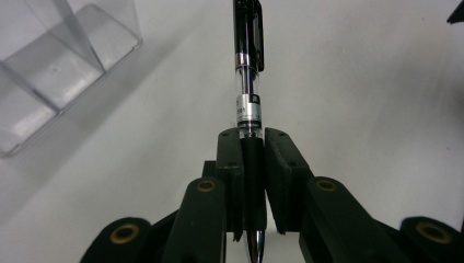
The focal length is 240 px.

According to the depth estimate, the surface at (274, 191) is 8.2 cm from the camera.
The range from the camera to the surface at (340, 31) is 23.9 cm.
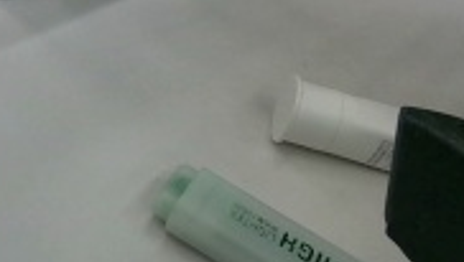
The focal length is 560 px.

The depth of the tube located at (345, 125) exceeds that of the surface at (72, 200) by 3.6 cm.
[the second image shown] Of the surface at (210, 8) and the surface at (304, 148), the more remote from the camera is the surface at (210, 8).
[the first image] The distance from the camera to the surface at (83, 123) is 16.5 cm.
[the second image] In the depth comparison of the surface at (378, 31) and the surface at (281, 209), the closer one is the surface at (281, 209).
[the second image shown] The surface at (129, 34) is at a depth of 24.6 cm.
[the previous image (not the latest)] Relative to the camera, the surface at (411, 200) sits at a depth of 19.0 cm.
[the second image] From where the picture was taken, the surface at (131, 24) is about 25.2 cm away.
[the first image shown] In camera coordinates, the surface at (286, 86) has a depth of 20.5 cm.
